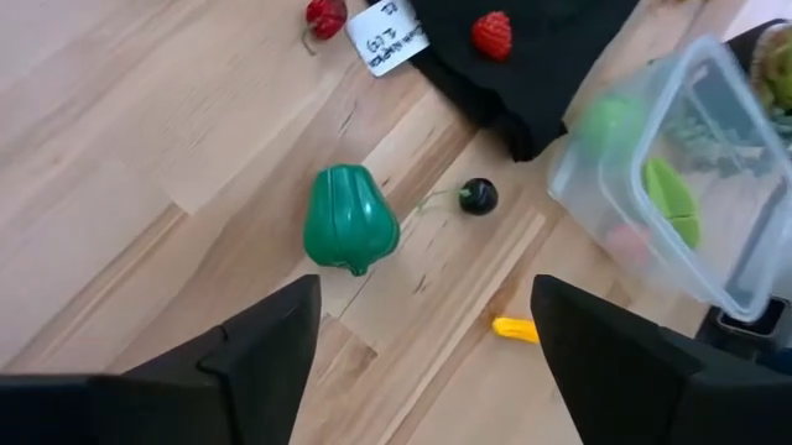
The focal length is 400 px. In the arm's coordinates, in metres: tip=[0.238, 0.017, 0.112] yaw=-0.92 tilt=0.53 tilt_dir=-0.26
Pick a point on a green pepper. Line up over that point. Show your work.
Green pepper: pixel (353, 230)
Going straight down, the gripper lands at: (334, 258)
Gap right in the image ≈ 0.008 m
Gap up in the image ≈ 0.014 m
Image right, in the arm's axes = (cos(yaw), sin(yaw)) = (cos(-0.92), sin(-0.92)) = (0.606, -0.796)
Image up, in the arm's axes = (-sin(yaw), cos(yaw)) = (0.796, 0.606)
Move = gap right × image right + gap up × image up = 0.008 × (0.606, -0.796) + 0.014 × (0.796, 0.606) = (0.016, 0.002) m
Target = tip + move = (0.238, 0.017) + (0.016, 0.002) = (0.254, 0.019) m
Distance to move = √(0.016² + 0.002²) = 0.016 m
Lined up already (within 0.02 m)? 0.016 < 0.02, so yes
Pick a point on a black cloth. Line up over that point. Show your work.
Black cloth: pixel (512, 94)
Going straight down, the gripper lands at: (334, 258)
Gap right in the image ≈ 0.122 m
Gap up in the image ≈ 0.099 m
Image right, in the arm's axes = (cos(yaw), sin(yaw)) = (cos(-0.92), sin(-0.92)) = (0.606, -0.796)
Image up, in the arm's axes = (-sin(yaw), cos(yaw)) = (0.796, 0.606)
Move = gap right × image right + gap up × image up = 0.122 × (0.606, -0.796) + 0.099 × (0.796, 0.606) = (0.153, -0.037) m
Target = tip + move = (0.238, 0.017) + (0.153, -0.037) = (0.391, -0.020) m
Distance to move = √(0.153² + (-0.037)²) = 0.157 m
Lined up already (within 0.02 m)? 0.157 ≥ 0.02, so no
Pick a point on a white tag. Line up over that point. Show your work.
White tag: pixel (384, 30)
Going straight down, the gripper lands at: (334, 258)
Gap right in the image ≈ 0.039 m
Gap up in the image ≈ 0.132 m
Image right, in the arm's axes = (cos(yaw), sin(yaw)) = (cos(-0.92), sin(-0.92)) = (0.606, -0.796)
Image up, in the arm's axes = (-sin(yaw), cos(yaw)) = (0.796, 0.606)
Move = gap right × image right + gap up × image up = 0.039 × (0.606, -0.796) + 0.132 × (0.796, 0.606) = (0.129, 0.049) m
Target = tip + move = (0.238, 0.017) + (0.129, 0.049) = (0.367, 0.066) m
Distance to move = √(0.129² + 0.049²) = 0.138 m
Lined up already (within 0.02 m)? 0.138 ≥ 0.02, so no
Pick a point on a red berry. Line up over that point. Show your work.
Red berry: pixel (490, 26)
Going straight down, the gripper lands at: (334, 258)
Gap right in the image ≈ 0.104 m
Gap up in the image ≈ 0.140 m
Image right, in the arm's axes = (cos(yaw), sin(yaw)) = (cos(-0.92), sin(-0.92)) = (0.606, -0.796)
Image up, in the arm's axes = (-sin(yaw), cos(yaw)) = (0.796, 0.606)
Move = gap right × image right + gap up × image up = 0.104 × (0.606, -0.796) + 0.140 × (0.796, 0.606) = (0.174, 0.002) m
Target = tip + move = (0.238, 0.017) + (0.174, 0.002) = (0.412, 0.019) m
Distance to move = √(0.174² + 0.002²) = 0.174 m
Lined up already (within 0.02 m)? 0.174 ≥ 0.02, so no
